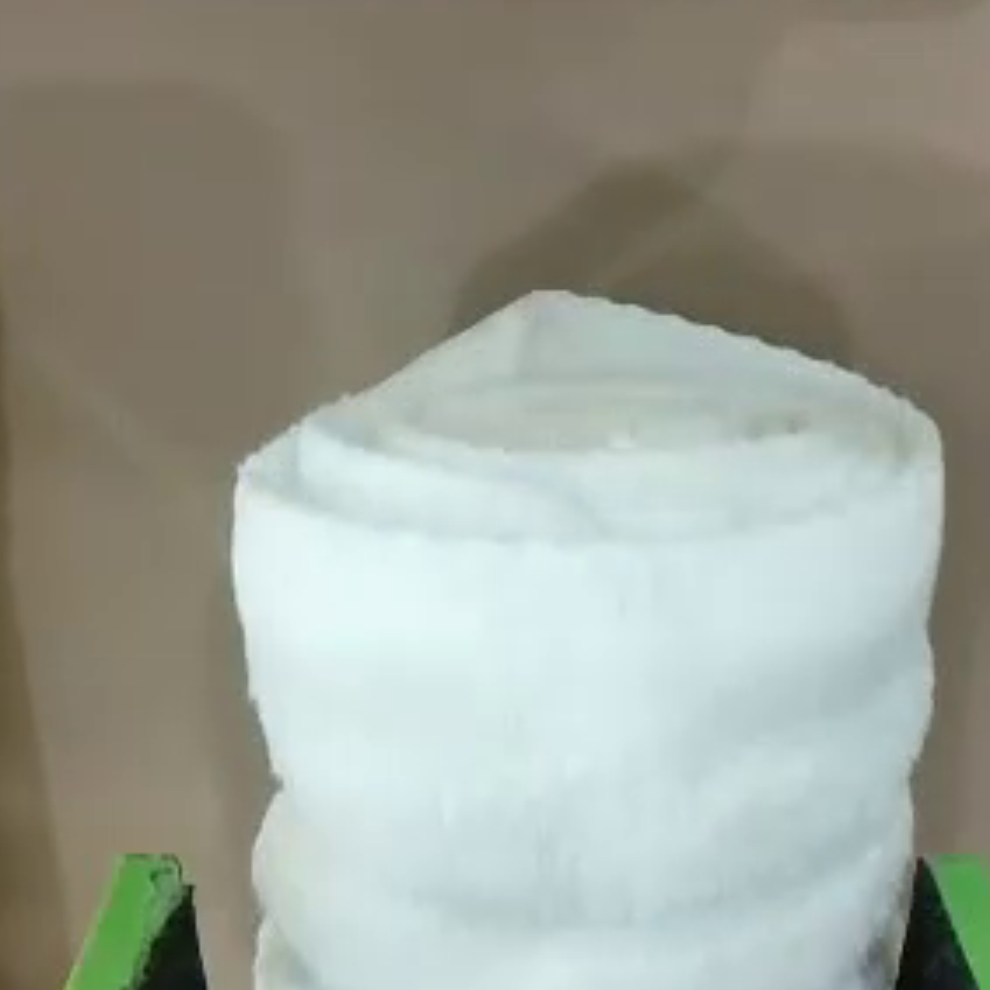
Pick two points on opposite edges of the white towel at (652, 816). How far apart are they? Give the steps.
Real span: about 7.3 cm
Edge pixels: (264, 816), (911, 816)
Span in the image = 911 - 264 = 647 px
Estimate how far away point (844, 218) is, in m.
0.163
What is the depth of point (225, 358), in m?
0.194
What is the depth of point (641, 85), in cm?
16.5
